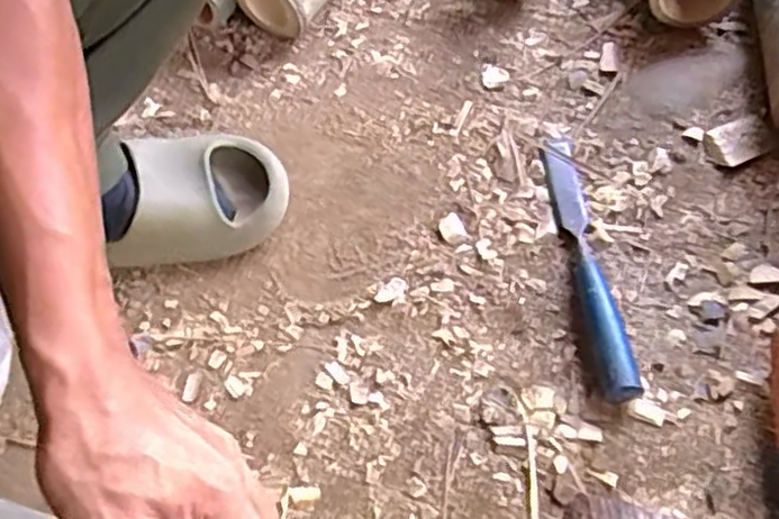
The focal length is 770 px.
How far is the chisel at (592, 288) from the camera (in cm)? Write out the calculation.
Edge pixels: (543, 141), (625, 404)
Physical span ≈ 20.5 cm
Span in the image = √((625 − 543)² + (404 − 141)²) = 275 px
Distance = focal length × physical span / span in the image = 770 × 20.5 / 275 = 57.4 cm
